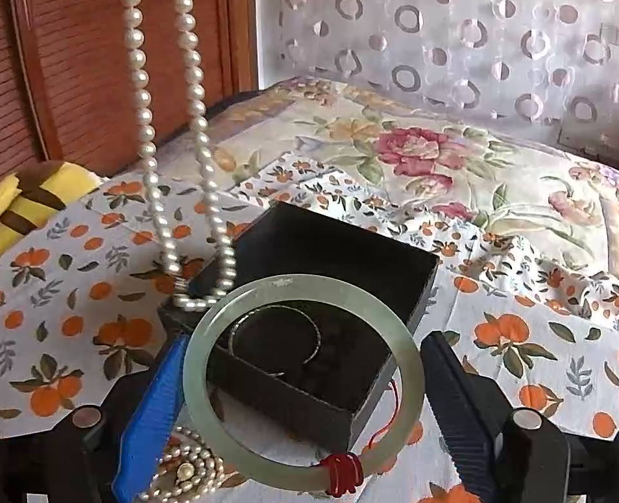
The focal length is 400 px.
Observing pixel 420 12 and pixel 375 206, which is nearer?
pixel 375 206

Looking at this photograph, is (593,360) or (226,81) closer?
(593,360)

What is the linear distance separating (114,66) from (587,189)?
132.9cm

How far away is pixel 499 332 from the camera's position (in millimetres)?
267

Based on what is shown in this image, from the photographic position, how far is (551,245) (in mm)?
751

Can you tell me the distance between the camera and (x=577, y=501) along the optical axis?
164 mm

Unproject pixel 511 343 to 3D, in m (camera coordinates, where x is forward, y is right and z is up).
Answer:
(0.260, 0.147, -0.068)

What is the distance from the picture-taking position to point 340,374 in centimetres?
23.9

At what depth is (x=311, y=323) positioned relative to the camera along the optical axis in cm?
26.8

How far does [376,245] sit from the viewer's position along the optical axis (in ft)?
0.867

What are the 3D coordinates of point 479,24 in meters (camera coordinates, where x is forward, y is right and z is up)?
(1.554, 0.810, 1.066)

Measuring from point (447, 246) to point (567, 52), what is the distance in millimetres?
1460

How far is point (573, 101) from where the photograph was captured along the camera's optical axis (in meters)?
1.526

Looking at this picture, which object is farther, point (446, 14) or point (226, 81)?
point (446, 14)

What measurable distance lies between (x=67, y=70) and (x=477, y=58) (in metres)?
1.742

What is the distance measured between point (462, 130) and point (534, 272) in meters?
0.640

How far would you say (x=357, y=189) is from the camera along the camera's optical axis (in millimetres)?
908

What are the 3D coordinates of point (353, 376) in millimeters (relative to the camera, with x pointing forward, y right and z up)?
(237, 27, -77)

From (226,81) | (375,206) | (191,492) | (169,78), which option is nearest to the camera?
(191,492)

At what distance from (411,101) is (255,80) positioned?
943mm

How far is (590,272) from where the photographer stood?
2.238 feet

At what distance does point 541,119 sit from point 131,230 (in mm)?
1965

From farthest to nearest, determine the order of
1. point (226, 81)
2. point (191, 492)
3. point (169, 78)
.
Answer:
point (226, 81)
point (169, 78)
point (191, 492)
